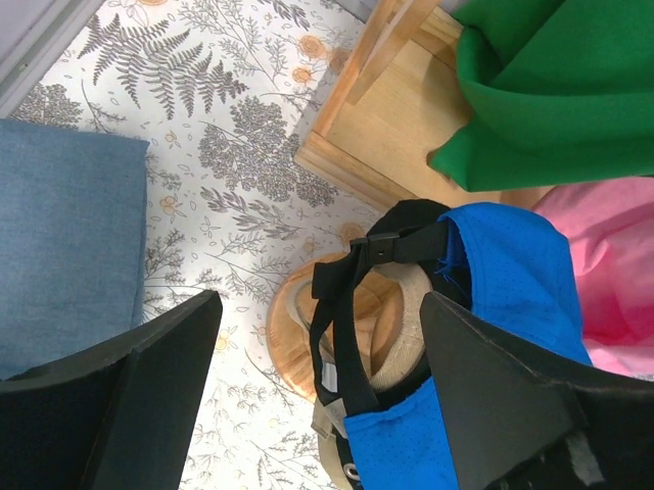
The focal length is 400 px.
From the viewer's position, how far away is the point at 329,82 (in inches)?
17.77

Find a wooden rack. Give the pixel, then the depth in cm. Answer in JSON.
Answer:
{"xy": [399, 133], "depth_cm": 46.8}

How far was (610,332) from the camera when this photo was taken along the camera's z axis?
0.45 m

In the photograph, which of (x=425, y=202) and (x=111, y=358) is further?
(x=425, y=202)

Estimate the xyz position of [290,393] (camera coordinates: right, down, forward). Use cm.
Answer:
(-3.9, 14.3, 39.4)

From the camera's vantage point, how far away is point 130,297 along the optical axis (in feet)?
1.09

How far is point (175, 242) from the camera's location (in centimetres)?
37.6

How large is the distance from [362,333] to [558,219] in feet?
1.10

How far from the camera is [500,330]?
0.10 meters

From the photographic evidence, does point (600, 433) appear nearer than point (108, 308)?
Yes

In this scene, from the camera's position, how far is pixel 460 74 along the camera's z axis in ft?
1.40

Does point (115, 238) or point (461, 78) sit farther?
point (461, 78)

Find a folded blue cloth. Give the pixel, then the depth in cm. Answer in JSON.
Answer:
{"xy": [61, 245], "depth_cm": 32.1}

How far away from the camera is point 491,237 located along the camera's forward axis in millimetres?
200

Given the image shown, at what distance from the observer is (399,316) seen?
0.656 ft

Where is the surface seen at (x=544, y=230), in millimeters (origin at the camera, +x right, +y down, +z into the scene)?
(120, -11, 221)

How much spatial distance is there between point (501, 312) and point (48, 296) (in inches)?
13.24

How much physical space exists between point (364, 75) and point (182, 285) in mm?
274

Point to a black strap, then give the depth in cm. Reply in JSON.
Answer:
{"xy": [342, 306], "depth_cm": 19.7}

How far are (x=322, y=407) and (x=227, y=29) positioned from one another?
39.5 centimetres
